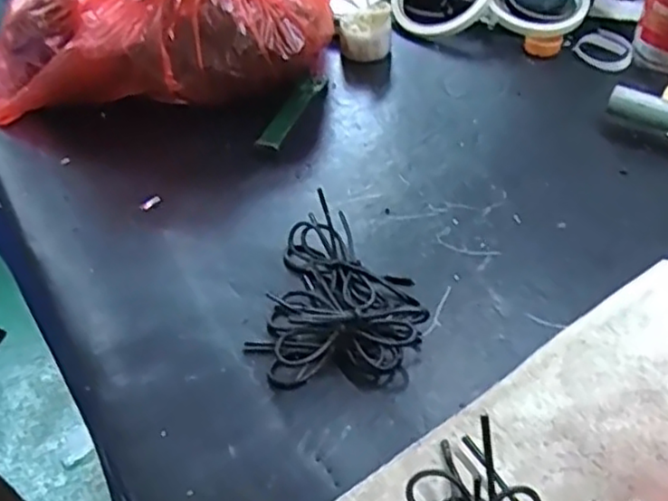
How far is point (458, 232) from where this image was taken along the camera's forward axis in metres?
0.423

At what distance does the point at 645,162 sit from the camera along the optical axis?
18.50 inches

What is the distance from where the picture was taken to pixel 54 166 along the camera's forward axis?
0.476m

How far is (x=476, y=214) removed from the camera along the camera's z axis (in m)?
0.435

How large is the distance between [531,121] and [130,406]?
0.344 m

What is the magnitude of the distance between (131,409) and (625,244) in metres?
0.302

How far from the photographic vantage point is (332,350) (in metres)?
0.354

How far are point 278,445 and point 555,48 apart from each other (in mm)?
412

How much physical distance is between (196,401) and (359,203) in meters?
0.172

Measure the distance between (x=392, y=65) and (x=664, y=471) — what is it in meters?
0.384

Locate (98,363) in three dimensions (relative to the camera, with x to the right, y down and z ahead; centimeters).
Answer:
(-12.3, 5.9, 35.6)

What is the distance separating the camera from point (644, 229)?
425mm

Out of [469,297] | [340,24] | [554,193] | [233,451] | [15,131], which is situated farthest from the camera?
[340,24]

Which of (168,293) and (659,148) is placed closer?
(168,293)

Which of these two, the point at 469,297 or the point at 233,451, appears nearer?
the point at 233,451

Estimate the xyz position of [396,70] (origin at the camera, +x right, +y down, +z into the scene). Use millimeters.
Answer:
(51, -149, 561)

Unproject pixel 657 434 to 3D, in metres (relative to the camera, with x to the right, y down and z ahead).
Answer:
(0.142, 0.081, 0.298)

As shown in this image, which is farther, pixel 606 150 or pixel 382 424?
pixel 606 150

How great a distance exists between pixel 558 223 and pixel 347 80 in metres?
0.220

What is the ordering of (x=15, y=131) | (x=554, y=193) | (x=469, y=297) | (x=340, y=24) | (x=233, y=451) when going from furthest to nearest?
(x=340, y=24) > (x=15, y=131) > (x=554, y=193) > (x=469, y=297) > (x=233, y=451)

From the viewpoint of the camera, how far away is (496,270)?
40.4cm

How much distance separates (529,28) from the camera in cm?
57.4

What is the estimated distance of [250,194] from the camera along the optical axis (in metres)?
0.458
